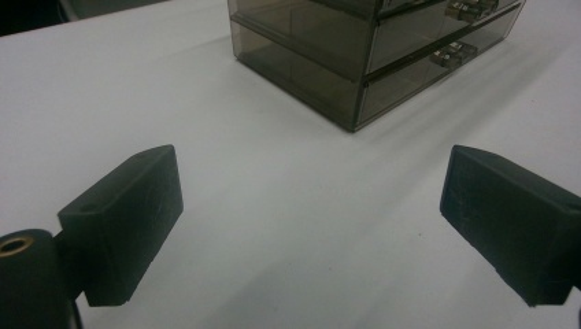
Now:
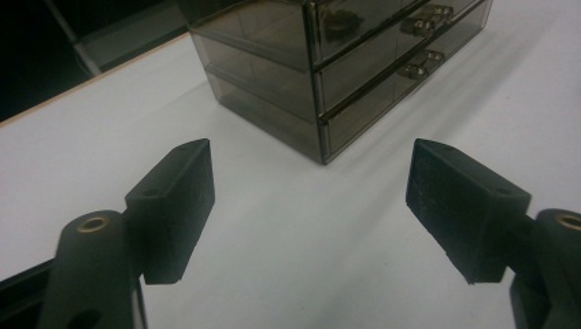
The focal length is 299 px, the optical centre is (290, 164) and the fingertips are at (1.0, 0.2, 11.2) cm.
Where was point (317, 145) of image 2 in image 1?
[351, 109]
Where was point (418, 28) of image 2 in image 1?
[464, 11]
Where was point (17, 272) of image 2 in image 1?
out of view
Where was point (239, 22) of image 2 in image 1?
out of view
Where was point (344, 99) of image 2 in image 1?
[390, 63]
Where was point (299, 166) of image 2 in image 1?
[323, 131]
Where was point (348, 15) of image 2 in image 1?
out of view
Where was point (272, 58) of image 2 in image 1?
[327, 2]
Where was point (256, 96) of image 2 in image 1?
[291, 50]
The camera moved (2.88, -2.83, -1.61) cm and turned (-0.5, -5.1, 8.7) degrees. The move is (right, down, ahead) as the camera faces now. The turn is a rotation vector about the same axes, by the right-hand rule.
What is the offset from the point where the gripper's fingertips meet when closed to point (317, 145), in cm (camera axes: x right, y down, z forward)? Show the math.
In image 1: (351, 109)
Lens distortion: small
Corrected for the turn = (351, 109) rotated by (0.5, 5.1, -8.7) degrees = (370, 94)
Parallax in x = 370 − 317 = 53 px
Pixels from centre = 370 − 290 = 80 px
Depth = (focal length × move right − pixels from centre × move ahead) ÷ parallax = (299 × 2.88 − 80 × (-1.61)) ÷ 53 = (861.12 − (-128.8)) ÷ 53 = 989.92 ÷ 53 = 18.7 cm
Right of the camera = (x − centre x) × depth ÷ focal length = (317 − 290) × 18.7 ÷ 299 = 1.7 cm
Down from the camera = (y − centre y) × depth ÷ focal length = (145 − 164) × 18.7 ÷ 299 = -1.2 cm
Offset = (right, down, depth) − fingertips = (1.7, -1.2, 18.7) − (1.0, 0.2, 11.2) = (0.7, -1.4, 7.5) cm
Would closing now pinch that exact spot? no
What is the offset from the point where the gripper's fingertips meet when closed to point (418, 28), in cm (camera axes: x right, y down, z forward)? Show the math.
In image 1: (464, 11)
Lens distortion: small
Corrected for the turn = (464, 11) rotated by (0.5, 5.1, -8.7) degrees = (475, -29)
Parallax in x = 475 − 418 = 57 px
Pixels from centre = 475 − 290 = 185 px
Depth = (focal length × move right − pixels from centre × move ahead) ÷ parallax = (299 × 2.88 − 185 × (-1.61)) ÷ 57 = (861.12 − (-297.85)) ÷ 57 = 1158.97 ÷ 57 = 20.3 cm
Right of the camera = (x − centre x) × depth ÷ focal length = (418 − 290) × 20.3 ÷ 299 = 8.7 cm
Down from the camera = (y − centre y) × depth ÷ focal length = (28 − 164) × 20.3 ÷ 299 = -9.2 cm
Offset = (right, down, depth) − fingertips = (8.7, -9.2, 20.3) − (1.0, 0.2, 11.2) = (7.7, -9.4, 9.1) cm
Would closing now pinch that exact spot? no
